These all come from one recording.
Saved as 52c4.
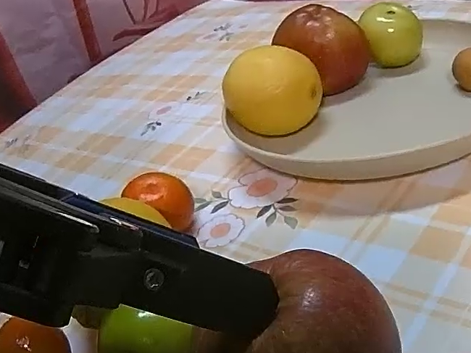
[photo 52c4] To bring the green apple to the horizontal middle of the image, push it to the left.
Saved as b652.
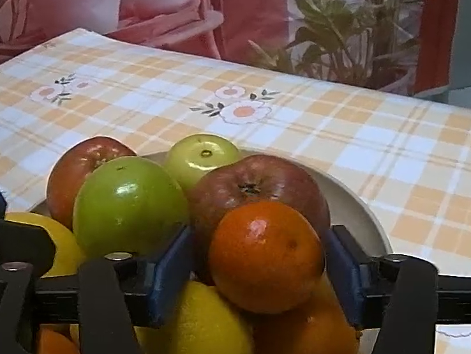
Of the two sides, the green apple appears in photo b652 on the left.
